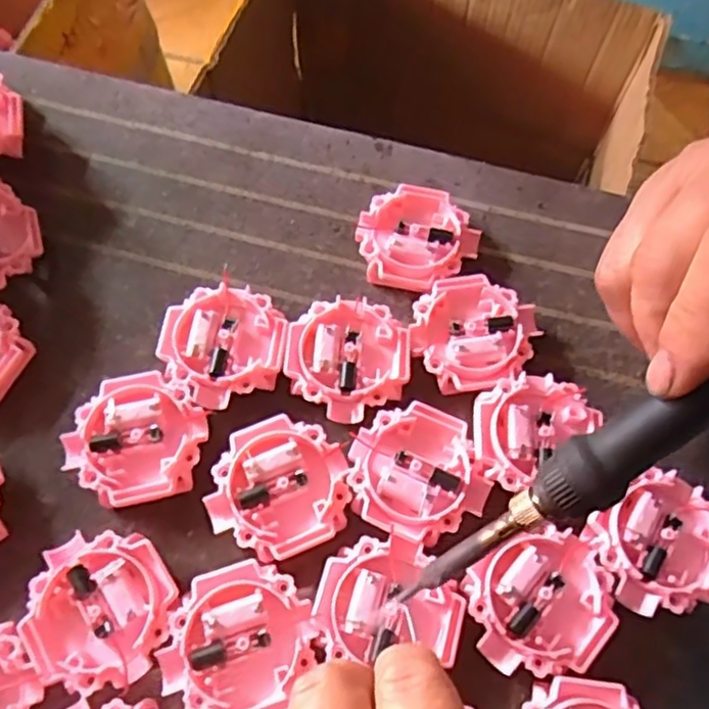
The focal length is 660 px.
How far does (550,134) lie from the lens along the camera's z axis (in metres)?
0.826

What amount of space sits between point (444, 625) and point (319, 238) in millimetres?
181

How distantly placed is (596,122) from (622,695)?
0.717 metres

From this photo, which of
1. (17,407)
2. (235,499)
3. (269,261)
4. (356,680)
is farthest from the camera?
(269,261)

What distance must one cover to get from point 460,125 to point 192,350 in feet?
2.254

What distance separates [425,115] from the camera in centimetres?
86.4

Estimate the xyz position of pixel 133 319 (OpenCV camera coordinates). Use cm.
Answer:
(-10.0, -1.6, 29.9)

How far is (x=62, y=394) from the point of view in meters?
0.285

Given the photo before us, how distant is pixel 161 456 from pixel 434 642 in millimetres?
127

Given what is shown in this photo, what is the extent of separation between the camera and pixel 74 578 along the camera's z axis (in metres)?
0.239

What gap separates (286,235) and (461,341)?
0.102 meters

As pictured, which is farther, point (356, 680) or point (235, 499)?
point (235, 499)

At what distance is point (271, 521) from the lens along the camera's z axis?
0.832 feet

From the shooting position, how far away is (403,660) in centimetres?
18.0

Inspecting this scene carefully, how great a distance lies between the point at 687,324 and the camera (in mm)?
168

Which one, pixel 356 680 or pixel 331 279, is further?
pixel 331 279

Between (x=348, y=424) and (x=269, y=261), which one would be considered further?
(x=269, y=261)

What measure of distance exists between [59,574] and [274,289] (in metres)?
0.146

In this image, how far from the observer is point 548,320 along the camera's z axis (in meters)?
0.302

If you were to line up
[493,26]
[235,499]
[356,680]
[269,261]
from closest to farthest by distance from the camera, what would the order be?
1. [356,680]
2. [235,499]
3. [269,261]
4. [493,26]

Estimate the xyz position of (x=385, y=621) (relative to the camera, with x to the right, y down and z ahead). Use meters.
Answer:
(0.011, 0.095, 0.235)

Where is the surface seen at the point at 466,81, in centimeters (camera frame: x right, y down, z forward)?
(13.4, -32.6, 78.7)

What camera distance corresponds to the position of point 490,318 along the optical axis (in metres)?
0.286
